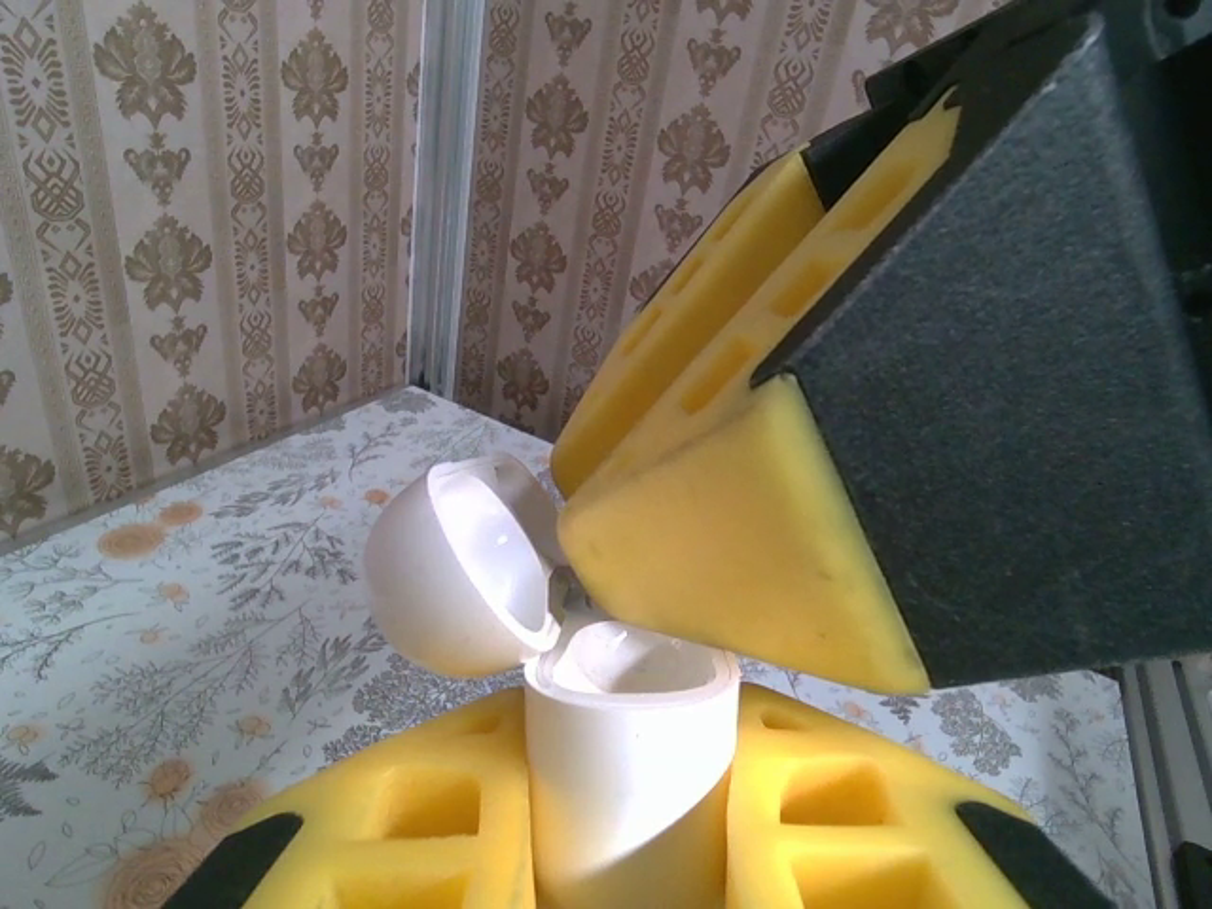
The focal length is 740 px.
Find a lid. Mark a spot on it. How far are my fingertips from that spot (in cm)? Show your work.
Where the fingertips would meet: at (626, 725), depth ~ 9.4 cm
Lid: at (464, 553), depth ~ 6.5 cm
Ahead = object depth - fingertip depth = 6.5 - 9.4 = -2.9 cm
Right of the fingertips ~ -1.5 cm
Down from the fingertips ~ -2.6 cm
Distance = sqrt(ahead**2 + right**2 + down**2) = sqrt((-2.9)**2 + (-1.5)**2 + (-2.6)**2) = 4.2 cm
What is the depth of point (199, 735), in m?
0.392
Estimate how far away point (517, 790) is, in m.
0.070
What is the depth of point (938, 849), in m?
0.059
